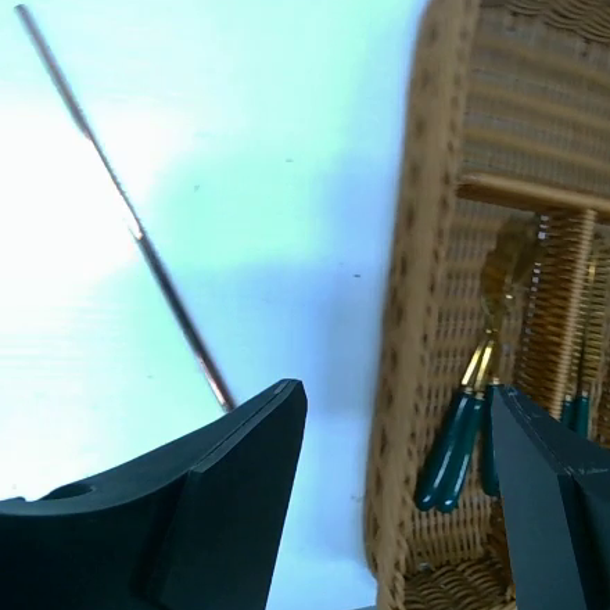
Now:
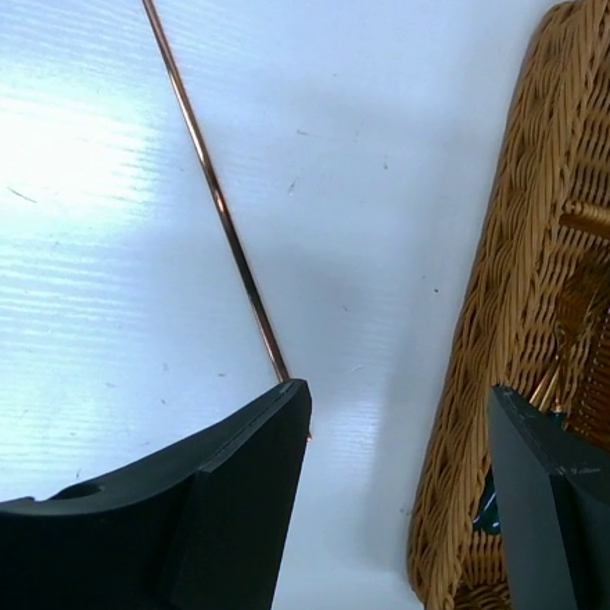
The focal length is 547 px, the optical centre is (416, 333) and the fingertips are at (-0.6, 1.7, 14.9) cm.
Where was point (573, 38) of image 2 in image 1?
[449, 16]
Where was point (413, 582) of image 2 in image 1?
[371, 568]
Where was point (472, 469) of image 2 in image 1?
[403, 445]
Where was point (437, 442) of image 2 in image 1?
[377, 426]
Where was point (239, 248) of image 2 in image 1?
[159, 268]
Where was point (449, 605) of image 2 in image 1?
[399, 582]
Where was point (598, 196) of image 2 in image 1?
[495, 165]
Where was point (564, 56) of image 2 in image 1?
[444, 34]
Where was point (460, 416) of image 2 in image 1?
[393, 396]
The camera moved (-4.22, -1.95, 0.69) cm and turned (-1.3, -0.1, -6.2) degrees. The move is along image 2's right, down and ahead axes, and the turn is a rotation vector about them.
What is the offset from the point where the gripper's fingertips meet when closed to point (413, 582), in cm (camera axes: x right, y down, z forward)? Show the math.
Match in image 1: (371, 568)
Lens distortion: small
Without the rotation = (371, 568) rotated by (1.3, 0.1, 6.2) degrees = (348, 547)
Parallax in x = 348 - 413 = -65 px
Pixels from centre = 348 - 416 = -68 px
Depth = (focal length · move right - pixels from centre · move ahead) / parallax = (547 · (-4.22) - (-68) · 0.69) / (-65) = (-2308.34 - (-46.92)) / (-65) = -2261.42 / (-65) = 34.8 cm
Right of the camera ≈ -0.1 cm
Down from the camera ≈ 16.0 cm
From the fingertips = (right, down, depth) - fingertips = (-0.1, 16.0, 34.8) - (-0.6, 1.7, 14.9) = (0.5, 14.3, 19.9) cm
Would closing now pinch that exact spot? no
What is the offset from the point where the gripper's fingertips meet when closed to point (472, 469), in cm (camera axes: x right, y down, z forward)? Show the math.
Match in image 1: (403, 445)
Lens distortion: small
Without the rotation = (403, 445) rotated by (1.3, 0.1, 6.2) degrees = (393, 430)
Parallax in x = 393 - 472 = -79 px
Pixels from centre = 393 - 416 = -23 px
Depth = (focal length · move right - pixels from centre · move ahead) / parallax = (547 · (-4.22) - (-23) · 0.69) / (-79) = (-2308.34 - (-15.87)) / (-79) = -2292.47 / (-79) = 29.0 cm
Right of the camera = (x - centre x) · depth / focal length = (472 - 416) · 29.0 / 547 = 3.0 cm
Down from the camera = (y - centre y) · depth / focal length = (469 - 333) · 29.0 / 547 = 7.2 cm
From the fingertips = (right, down, depth) - fingertips = (3.0, 7.2, 29.0) - (-0.6, 1.7, 14.9) = (3.6, 5.5, 14.1) cm
Would closing now pinch that exact spot? no
